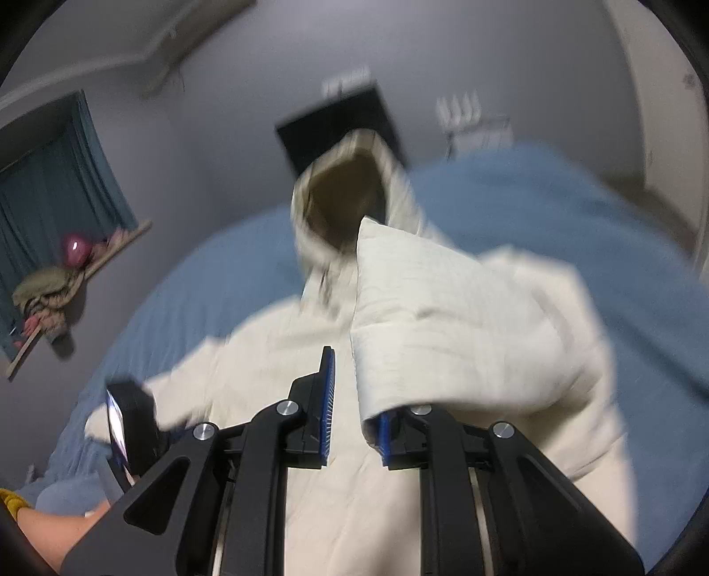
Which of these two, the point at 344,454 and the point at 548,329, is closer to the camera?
the point at 548,329

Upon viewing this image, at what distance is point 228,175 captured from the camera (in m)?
1.928

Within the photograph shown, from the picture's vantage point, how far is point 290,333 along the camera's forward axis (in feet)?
1.381

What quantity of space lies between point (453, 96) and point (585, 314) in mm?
1642

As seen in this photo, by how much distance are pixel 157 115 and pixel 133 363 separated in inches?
92.43

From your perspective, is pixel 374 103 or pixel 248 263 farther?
pixel 374 103

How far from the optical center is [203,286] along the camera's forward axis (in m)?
0.769

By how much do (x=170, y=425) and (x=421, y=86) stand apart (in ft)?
6.184

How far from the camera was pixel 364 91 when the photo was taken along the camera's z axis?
1.314m

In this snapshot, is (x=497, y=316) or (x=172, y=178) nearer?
(x=497, y=316)

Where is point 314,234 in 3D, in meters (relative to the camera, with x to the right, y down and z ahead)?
(-0.072, -0.100, 0.488)

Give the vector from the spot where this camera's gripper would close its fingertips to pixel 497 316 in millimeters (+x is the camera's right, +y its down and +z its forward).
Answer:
(75, -22, 1)

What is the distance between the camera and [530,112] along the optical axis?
1.175 metres

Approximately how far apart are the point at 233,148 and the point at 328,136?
835 mm

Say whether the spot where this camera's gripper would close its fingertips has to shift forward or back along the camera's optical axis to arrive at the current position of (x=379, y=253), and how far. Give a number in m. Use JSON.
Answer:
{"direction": "forward", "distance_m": 0.043}

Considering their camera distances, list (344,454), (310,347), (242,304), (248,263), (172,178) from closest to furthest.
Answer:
1. (344,454)
2. (310,347)
3. (242,304)
4. (248,263)
5. (172,178)

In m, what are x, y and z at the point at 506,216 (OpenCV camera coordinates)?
(0.283, -0.135, 0.437)

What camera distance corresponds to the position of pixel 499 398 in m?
0.106

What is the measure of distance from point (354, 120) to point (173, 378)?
1.617 metres

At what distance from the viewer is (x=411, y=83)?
50.99 inches

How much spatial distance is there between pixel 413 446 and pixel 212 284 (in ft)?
2.683

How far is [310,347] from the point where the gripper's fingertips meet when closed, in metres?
0.275

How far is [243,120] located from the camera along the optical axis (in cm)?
164.5

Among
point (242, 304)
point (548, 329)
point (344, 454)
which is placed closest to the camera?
point (548, 329)

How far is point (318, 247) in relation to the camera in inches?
17.70

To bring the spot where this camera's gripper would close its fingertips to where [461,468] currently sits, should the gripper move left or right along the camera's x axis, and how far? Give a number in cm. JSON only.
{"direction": "right", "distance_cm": 2.5}

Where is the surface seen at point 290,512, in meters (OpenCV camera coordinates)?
(-0.063, 0.225, 0.201)
